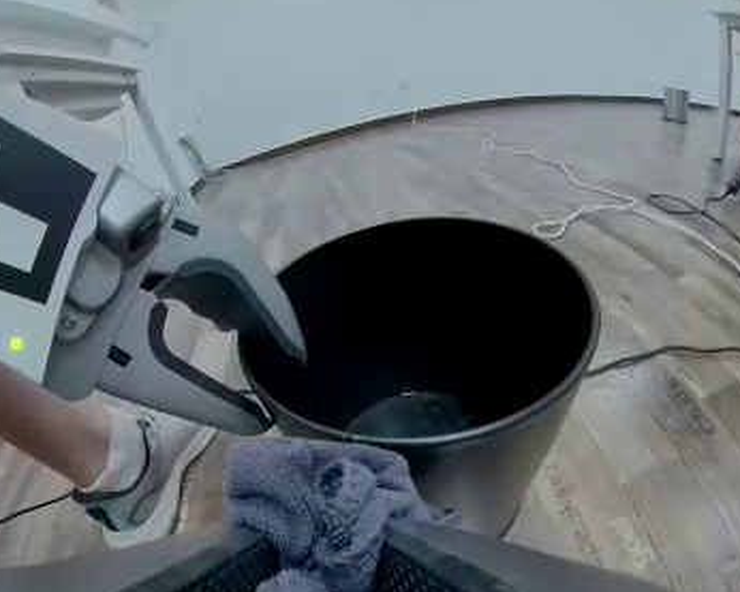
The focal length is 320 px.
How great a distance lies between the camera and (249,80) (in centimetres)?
262.0

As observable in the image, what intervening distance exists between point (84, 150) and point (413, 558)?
0.163 metres

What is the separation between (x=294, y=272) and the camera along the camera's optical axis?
26.1 cm

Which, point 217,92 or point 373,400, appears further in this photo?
point 217,92

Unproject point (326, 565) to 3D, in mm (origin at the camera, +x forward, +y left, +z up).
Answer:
(69, 10, -73)

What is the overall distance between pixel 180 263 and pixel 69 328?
0.196 feet

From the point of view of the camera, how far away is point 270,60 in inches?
101.72

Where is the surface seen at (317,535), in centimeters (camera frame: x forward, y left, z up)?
(8.1, 1.4, -7.3)

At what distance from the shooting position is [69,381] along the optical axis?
0.093 m

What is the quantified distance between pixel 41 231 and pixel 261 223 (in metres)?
1.301

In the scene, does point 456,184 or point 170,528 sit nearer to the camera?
point 170,528

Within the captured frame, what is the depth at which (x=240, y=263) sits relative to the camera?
16.5 centimetres

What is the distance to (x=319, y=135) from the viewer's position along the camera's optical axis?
304.3cm

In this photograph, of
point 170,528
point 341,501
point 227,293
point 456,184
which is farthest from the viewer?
point 456,184

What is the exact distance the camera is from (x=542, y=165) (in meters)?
1.259

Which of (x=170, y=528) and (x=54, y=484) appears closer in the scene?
(x=170, y=528)

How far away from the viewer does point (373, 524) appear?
79mm

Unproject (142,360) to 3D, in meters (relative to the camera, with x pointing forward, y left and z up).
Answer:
(0.120, 0.101, -0.026)

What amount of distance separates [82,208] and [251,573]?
130 millimetres

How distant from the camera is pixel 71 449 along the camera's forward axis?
0.223 metres

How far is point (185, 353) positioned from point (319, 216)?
0.735 metres

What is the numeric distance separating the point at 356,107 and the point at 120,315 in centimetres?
340.8

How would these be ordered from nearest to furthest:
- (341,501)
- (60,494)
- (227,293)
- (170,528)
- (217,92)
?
(341,501)
(227,293)
(170,528)
(60,494)
(217,92)
